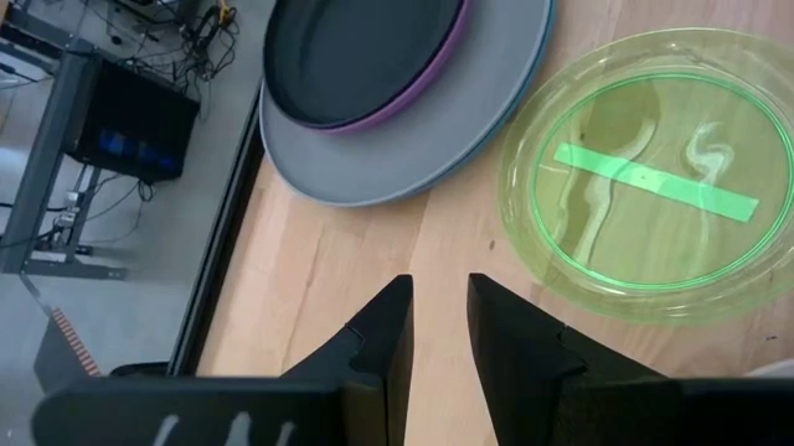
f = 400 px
Query: For the quickest grab of the translucent green plate @ <646, 191>, should the gripper parked at the right or left edge of the picture be used?
Result: right
Query: For someone behind the camera facing the same way, is the translucent green plate @ <646, 191> on their right-hand side?
Result: yes
